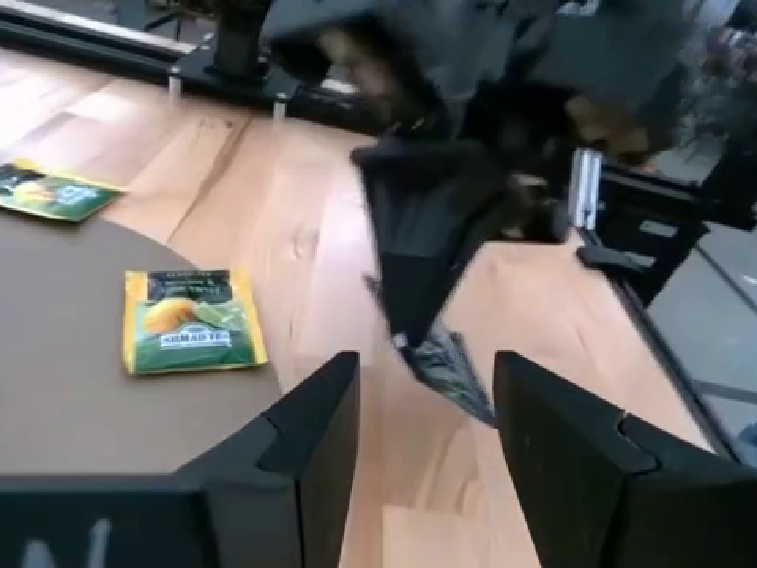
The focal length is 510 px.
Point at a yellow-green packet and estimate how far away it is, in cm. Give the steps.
Location: (191, 321)
Edges: (123, 323), (257, 320)
Size in pixels = √((257 − 123)² + (323 − 320)²) = 134 px
Real size ≈ 6.4 cm
Distance from the camera = focal length × real size ÷ size in pixels = 510 × 6.4 ÷ 134 = 24.4 cm
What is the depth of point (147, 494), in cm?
3.5
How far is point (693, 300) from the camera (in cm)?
227.3
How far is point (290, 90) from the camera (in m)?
0.54
